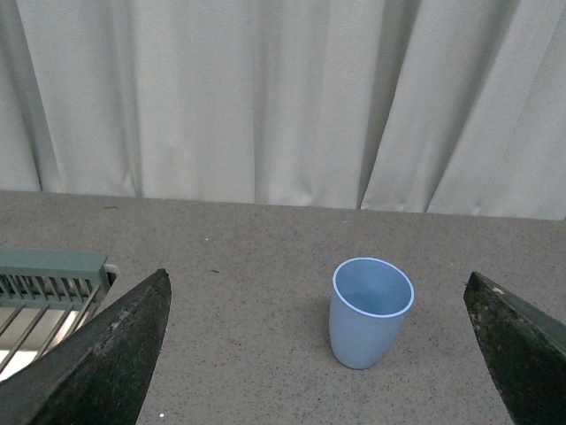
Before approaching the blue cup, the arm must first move 91 millimetres to the right and 204 millimetres down.
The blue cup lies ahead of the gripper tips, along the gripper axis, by 217 millimetres.
